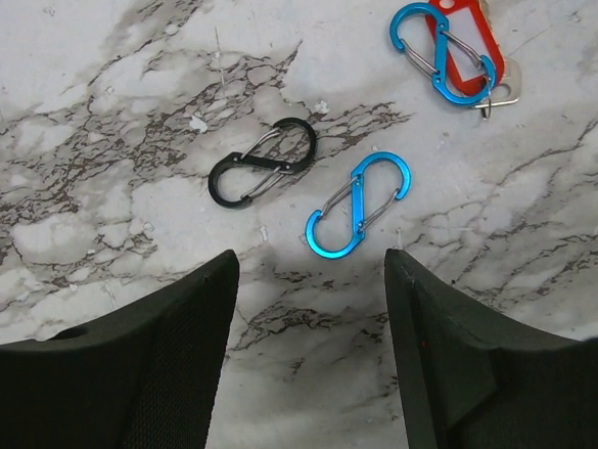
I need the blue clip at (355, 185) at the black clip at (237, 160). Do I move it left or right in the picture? Left.
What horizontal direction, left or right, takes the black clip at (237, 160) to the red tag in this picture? Right.
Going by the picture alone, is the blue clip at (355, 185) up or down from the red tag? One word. Down.
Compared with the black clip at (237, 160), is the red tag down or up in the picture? Up.
